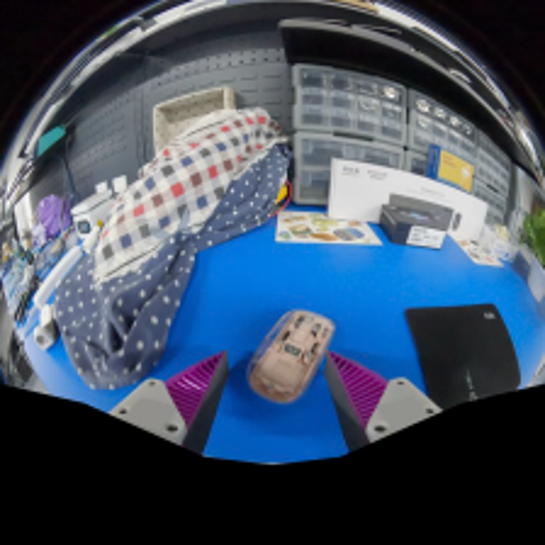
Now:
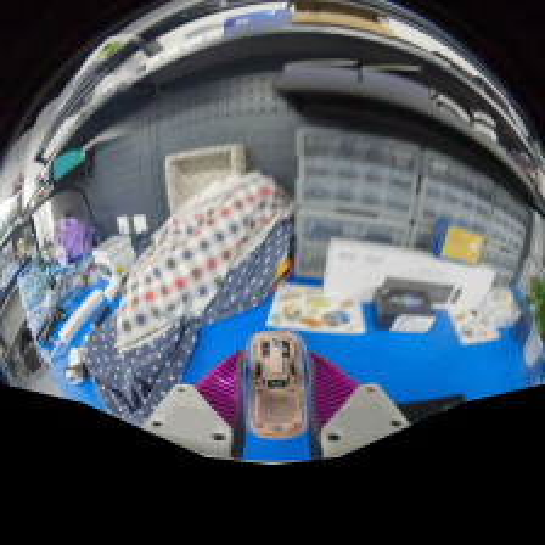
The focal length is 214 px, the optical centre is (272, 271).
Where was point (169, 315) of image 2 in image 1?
[161, 232]
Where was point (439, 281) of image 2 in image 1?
[440, 202]
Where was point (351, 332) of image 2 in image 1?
[369, 243]
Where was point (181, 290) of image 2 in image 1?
[178, 198]
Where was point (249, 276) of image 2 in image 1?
[251, 191]
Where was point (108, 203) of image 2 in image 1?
[87, 172]
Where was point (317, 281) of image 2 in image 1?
[319, 206]
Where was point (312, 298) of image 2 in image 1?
[318, 219]
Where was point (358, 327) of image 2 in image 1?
[374, 240]
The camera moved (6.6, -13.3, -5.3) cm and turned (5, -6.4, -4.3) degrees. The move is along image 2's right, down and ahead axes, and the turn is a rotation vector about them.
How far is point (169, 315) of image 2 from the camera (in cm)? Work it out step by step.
Match in image 1: (161, 232)
Lens distortion: too large to triangulate
Depth by eye: about 38.1 cm
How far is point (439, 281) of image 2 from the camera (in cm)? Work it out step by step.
Match in image 1: (440, 202)
Lens distortion: too large to triangulate
Depth by eye: about 41.0 cm
